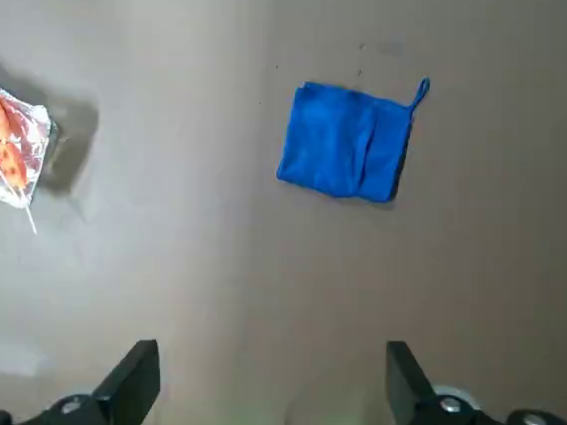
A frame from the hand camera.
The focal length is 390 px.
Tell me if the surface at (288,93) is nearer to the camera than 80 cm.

Yes

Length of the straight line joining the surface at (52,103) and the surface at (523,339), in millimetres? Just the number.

811

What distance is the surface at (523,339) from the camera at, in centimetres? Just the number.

58.9

